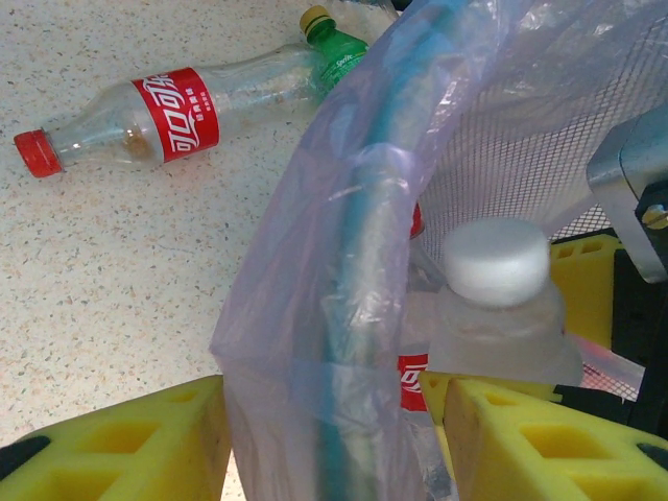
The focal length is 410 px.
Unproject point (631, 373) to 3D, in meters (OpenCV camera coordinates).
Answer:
(0.161, 0.067, 0.217)

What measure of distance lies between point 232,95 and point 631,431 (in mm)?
320

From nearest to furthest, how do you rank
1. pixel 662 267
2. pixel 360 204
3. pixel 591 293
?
1. pixel 360 204
2. pixel 662 267
3. pixel 591 293

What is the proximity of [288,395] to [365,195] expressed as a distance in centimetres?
3.6

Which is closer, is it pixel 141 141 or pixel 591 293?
pixel 591 293

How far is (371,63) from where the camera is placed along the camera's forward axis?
78mm

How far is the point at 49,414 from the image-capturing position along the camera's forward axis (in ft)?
0.857

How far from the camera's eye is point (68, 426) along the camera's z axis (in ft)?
0.219

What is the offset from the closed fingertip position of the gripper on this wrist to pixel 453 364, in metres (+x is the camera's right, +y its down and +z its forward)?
(0.051, 0.016, 0.083)

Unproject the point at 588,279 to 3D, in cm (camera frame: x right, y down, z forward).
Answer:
(11.5, 1.3, 18.2)

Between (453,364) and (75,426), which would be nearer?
(75,426)

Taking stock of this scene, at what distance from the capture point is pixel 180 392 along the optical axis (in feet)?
0.263

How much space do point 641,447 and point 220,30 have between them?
436 millimetres

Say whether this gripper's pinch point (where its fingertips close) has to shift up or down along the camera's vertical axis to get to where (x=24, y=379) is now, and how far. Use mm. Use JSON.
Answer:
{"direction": "down", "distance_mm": 50}

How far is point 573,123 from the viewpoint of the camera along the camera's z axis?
19.2 centimetres

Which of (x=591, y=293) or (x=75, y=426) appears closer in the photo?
(x=75, y=426)

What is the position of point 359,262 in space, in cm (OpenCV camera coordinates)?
(0.4, 0.2, 6.3)

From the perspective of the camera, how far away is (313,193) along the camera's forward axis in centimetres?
7.2

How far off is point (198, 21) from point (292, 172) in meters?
0.382

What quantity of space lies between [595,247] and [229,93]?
10.55 inches

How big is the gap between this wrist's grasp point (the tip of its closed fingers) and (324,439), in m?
0.032

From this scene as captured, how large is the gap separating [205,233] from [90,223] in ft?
0.271

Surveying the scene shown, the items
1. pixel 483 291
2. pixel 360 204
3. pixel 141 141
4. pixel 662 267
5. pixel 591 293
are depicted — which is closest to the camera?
pixel 360 204

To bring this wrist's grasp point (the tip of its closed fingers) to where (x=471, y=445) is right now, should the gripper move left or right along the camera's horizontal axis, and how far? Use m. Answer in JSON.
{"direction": "right", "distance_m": 0.025}

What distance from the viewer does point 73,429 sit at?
6.6 centimetres

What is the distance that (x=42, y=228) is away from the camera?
289 millimetres

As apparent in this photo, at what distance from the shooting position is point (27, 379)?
10.31 inches
